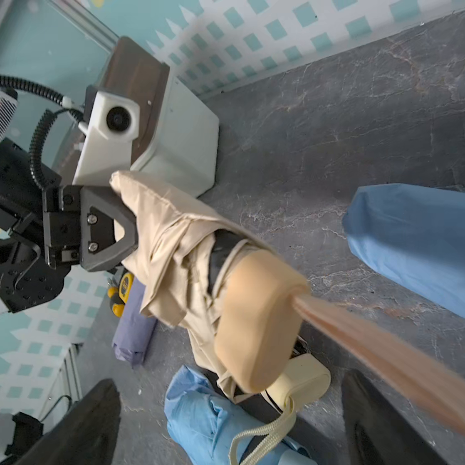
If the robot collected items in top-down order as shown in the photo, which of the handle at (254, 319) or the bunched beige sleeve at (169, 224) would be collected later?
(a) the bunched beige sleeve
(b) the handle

b

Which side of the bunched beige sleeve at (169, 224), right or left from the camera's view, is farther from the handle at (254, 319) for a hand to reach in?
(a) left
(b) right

a

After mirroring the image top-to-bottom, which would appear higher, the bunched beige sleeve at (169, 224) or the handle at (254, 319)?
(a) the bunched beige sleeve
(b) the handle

b

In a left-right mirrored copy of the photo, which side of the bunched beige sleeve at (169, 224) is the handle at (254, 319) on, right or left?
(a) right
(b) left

b

